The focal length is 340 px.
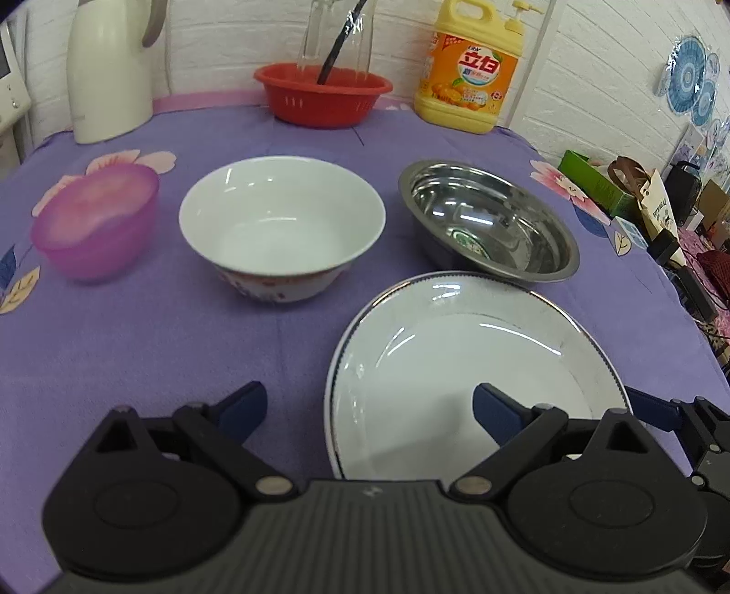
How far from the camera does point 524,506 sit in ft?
0.165

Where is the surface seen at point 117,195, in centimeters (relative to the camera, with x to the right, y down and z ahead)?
(-19.6, -8.2, 19.2)

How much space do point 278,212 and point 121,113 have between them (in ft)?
1.070

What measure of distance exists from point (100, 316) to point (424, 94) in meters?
0.500

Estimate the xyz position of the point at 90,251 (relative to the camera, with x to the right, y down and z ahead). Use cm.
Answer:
(-16.0, -2.9, 13.8)

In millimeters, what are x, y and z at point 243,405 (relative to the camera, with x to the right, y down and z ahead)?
(-47, 36, 111)

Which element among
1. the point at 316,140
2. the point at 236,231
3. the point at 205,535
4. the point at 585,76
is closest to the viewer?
the point at 205,535

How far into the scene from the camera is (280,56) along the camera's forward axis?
0.406 metres

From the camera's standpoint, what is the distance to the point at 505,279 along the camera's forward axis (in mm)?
194

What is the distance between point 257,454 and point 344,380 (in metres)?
0.051

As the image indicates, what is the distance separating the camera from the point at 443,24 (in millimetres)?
359

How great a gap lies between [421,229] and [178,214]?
17.9 cm

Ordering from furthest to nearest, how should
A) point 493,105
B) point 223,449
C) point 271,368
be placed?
point 493,105
point 271,368
point 223,449

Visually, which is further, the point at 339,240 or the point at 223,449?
the point at 339,240

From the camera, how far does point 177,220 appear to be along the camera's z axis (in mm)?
214

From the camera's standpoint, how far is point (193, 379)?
145 mm

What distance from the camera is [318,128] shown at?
0.369 meters

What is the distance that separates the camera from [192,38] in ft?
1.086

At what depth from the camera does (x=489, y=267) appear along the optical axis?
0.604 ft

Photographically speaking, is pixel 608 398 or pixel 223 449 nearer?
pixel 223 449

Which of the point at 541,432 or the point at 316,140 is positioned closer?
the point at 541,432

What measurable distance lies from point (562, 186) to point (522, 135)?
298 millimetres

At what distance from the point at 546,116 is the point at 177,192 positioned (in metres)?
0.738
